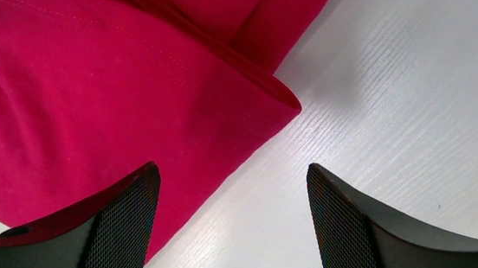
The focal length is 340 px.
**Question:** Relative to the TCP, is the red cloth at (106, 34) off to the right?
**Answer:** No.

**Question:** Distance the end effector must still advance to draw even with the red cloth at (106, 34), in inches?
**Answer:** 1.9in.

